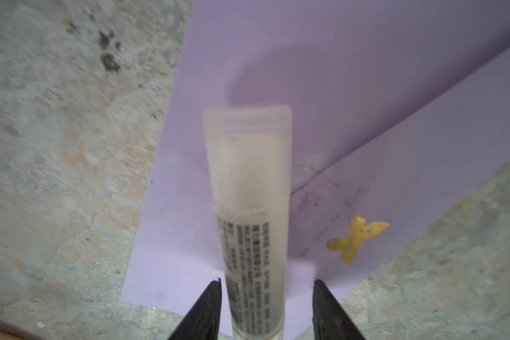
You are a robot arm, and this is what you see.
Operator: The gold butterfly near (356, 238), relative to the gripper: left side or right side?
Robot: right
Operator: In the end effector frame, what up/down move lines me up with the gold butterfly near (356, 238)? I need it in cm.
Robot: 2.9 cm up
